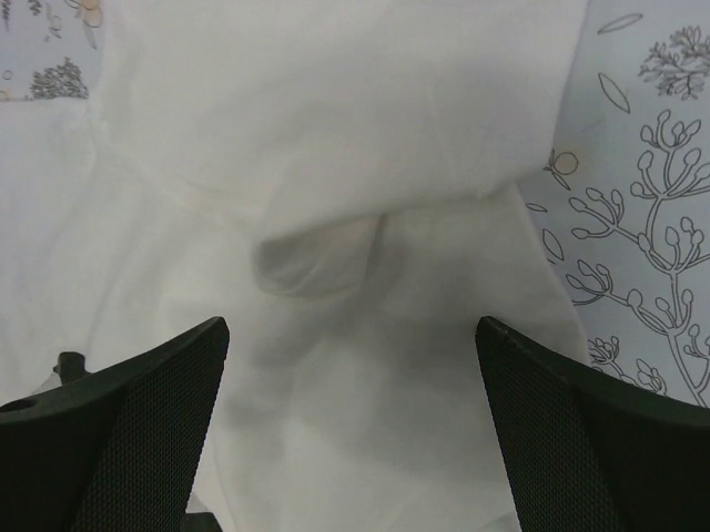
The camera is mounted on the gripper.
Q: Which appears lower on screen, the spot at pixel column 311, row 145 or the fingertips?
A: The fingertips.
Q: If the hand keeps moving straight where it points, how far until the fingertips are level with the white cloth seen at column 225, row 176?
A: Roughly 6.6 cm.
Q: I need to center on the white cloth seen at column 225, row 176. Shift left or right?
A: left
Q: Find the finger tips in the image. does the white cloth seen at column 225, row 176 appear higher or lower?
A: Higher.
